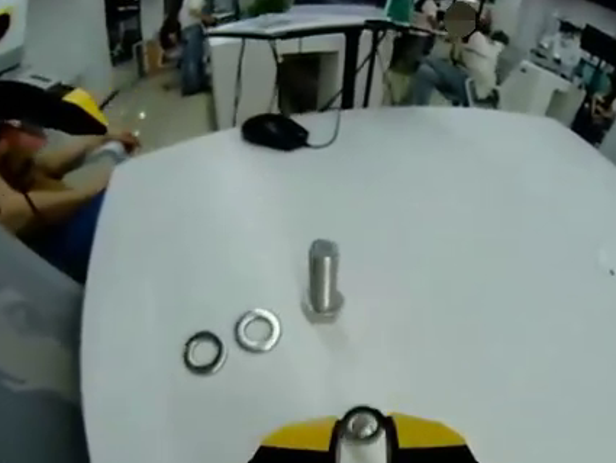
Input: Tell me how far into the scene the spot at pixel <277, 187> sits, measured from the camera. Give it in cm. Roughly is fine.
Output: 36 cm
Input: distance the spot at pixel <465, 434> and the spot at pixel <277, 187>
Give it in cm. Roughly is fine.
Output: 31 cm
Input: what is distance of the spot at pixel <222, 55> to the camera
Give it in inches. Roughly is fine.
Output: 68 in
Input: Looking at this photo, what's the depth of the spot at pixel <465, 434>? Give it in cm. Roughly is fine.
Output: 15 cm
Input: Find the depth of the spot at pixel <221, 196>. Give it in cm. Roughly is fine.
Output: 35 cm
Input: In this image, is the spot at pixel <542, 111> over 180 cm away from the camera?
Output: yep
